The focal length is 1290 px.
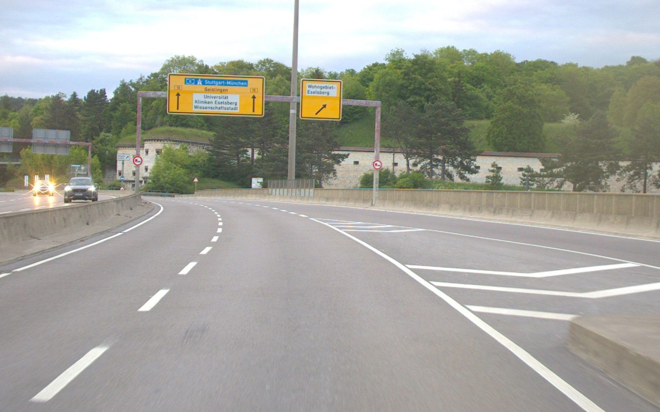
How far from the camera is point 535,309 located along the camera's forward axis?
51.1 ft

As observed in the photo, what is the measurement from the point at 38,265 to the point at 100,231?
1277 cm

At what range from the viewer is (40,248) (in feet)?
87.2

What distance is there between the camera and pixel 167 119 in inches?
3022

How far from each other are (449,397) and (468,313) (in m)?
5.86

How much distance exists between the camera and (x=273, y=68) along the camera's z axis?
77.3 metres

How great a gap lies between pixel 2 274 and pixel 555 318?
9933 millimetres

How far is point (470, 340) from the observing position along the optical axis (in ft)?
41.2

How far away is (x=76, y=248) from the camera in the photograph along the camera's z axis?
28.8m

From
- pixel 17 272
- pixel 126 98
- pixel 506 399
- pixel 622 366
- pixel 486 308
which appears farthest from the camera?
pixel 126 98

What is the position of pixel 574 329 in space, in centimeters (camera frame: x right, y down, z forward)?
(257, 129, 1355)

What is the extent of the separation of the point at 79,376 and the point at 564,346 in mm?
4559

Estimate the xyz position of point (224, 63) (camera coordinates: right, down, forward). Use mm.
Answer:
(-6321, -8447, 76934)

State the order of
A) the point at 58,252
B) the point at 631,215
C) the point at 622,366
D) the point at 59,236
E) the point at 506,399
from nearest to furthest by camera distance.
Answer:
the point at 506,399
the point at 622,366
the point at 58,252
the point at 59,236
the point at 631,215

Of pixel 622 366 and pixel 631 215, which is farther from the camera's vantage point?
pixel 631 215

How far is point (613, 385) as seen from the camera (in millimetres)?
9874

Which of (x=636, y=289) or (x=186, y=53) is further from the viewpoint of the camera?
(x=186, y=53)

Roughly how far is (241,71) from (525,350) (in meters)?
66.3

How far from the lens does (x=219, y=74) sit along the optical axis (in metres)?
76.9

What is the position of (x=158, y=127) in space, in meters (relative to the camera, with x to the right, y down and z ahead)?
(-10.22, -4.63, 76.78)

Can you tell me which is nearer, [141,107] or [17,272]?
[17,272]

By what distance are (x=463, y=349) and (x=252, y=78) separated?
2602 inches

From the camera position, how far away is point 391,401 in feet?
30.0
